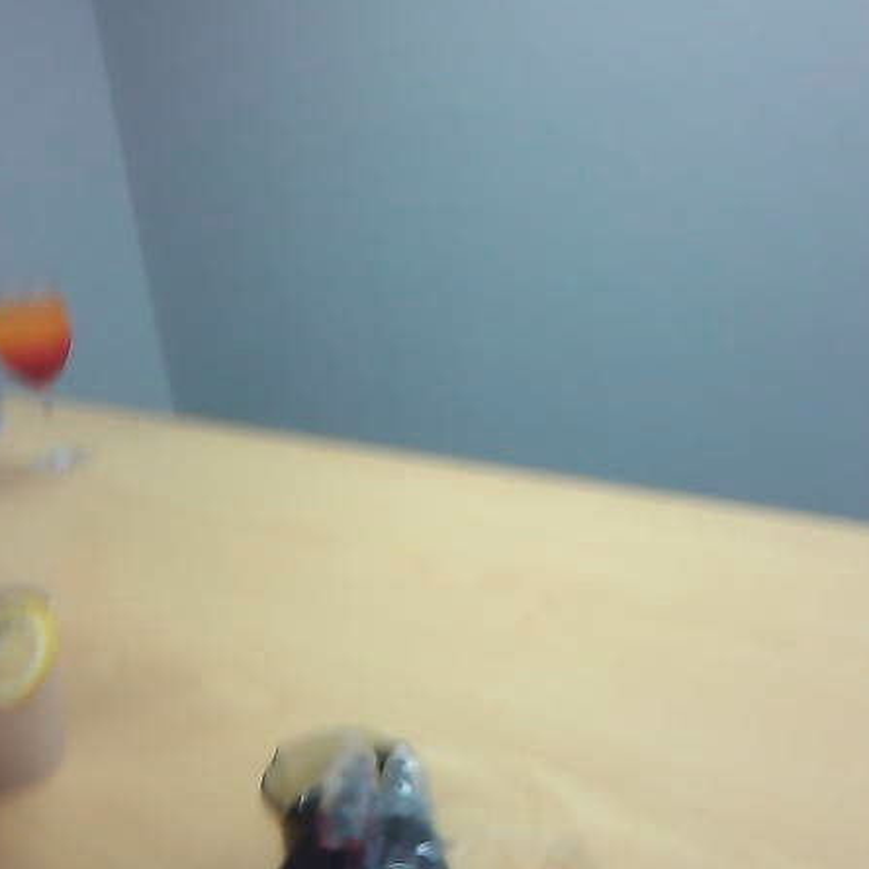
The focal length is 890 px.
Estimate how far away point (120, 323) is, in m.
2.498
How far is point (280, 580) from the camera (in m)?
0.680
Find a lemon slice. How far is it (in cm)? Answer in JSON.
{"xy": [14, 633], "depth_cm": 44.5}
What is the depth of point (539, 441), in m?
1.990
